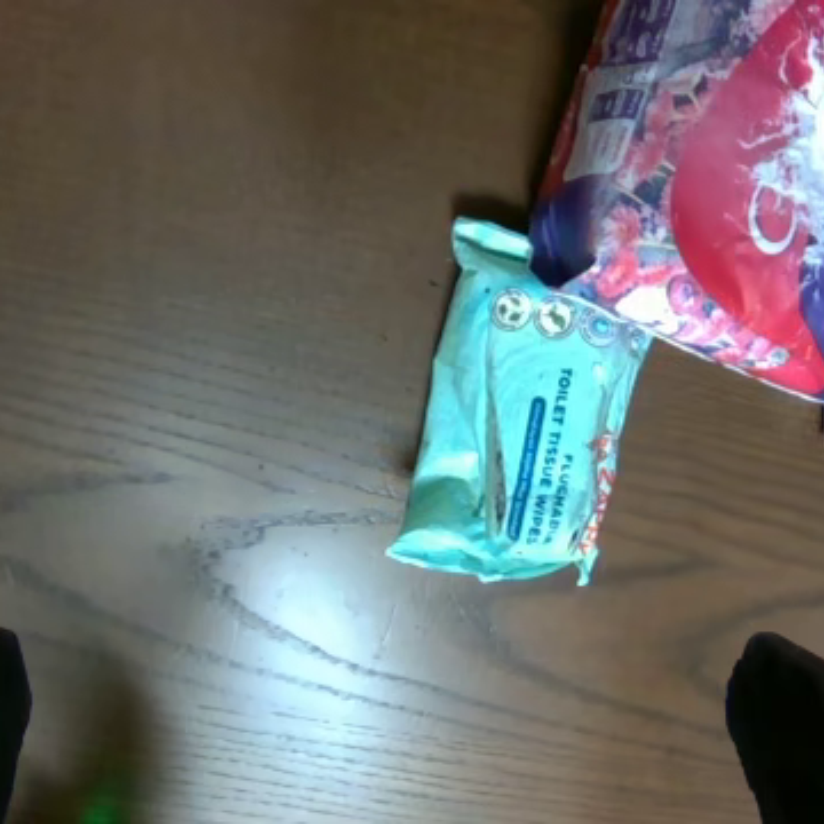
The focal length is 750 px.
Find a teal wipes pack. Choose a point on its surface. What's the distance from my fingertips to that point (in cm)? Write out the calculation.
Where the fingertips would meet: pixel (367, 676), depth ~ 9.5 cm
Teal wipes pack: pixel (539, 358), depth ~ 24.6 cm
Ahead = object depth - fingertip depth = 24.6 - 9.5 = 15.1 cm
Right of the fingertips ~ 5.5 cm
Down from the fingertips ~ -5.2 cm
Straight-line distance = sqrt(ahead**2 + right**2 + down**2) = sqrt(15.1**2 + 5.5**2 + (-5.2)**2) = 16.9 cm
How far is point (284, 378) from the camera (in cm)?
27.6
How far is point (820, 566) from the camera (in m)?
0.31
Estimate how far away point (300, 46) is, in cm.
24.7
